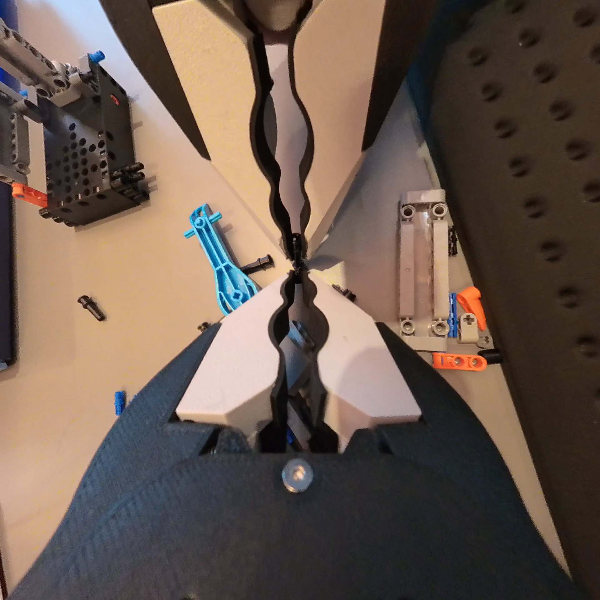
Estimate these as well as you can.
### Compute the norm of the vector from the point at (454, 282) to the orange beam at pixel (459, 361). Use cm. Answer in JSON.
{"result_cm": 4.2}

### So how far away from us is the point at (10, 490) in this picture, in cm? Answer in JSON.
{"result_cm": 18.9}

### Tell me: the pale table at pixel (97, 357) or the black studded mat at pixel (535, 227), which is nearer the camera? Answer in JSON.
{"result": "black studded mat"}

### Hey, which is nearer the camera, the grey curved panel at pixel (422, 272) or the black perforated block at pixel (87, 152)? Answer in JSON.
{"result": "grey curved panel"}

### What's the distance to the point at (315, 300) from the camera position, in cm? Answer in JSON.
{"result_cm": 10.7}

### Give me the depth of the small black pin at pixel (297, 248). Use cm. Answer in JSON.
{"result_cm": 14.0}

